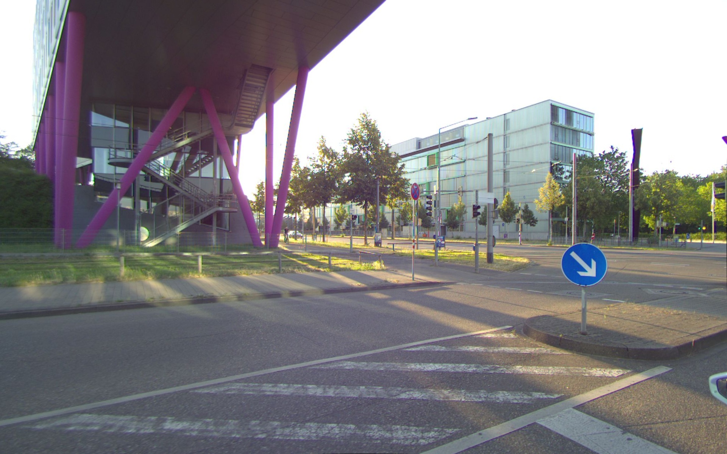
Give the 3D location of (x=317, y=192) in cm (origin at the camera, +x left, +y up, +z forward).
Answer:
(598, 434, 4564)

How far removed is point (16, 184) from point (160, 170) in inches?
397

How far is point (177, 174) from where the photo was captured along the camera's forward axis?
33275 millimetres

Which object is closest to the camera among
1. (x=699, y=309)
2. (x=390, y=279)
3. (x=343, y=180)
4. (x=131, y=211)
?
(x=699, y=309)

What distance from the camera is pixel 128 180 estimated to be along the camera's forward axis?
26427 mm

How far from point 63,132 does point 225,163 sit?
1062 cm

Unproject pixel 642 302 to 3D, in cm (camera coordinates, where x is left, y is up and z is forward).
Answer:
(-553, -140, 747)

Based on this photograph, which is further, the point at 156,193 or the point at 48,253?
the point at 156,193

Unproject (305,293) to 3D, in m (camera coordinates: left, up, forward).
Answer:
(1.60, -1.60, 9.81)

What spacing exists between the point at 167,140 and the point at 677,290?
3197cm

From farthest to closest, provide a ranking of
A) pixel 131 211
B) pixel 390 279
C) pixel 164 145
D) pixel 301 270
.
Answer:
pixel 131 211, pixel 164 145, pixel 301 270, pixel 390 279

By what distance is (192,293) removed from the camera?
29.2 ft

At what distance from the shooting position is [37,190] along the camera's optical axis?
97.4 ft

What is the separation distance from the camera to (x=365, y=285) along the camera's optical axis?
36.4 ft

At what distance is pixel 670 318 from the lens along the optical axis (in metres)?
6.21

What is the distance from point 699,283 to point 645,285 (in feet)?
5.53

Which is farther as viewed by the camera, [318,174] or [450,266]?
[318,174]

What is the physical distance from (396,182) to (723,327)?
32905 mm

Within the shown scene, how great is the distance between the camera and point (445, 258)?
20636mm

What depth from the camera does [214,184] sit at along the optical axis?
3130 cm

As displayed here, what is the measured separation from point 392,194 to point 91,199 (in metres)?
27.6

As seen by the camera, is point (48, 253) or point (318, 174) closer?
point (48, 253)

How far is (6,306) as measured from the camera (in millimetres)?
7190
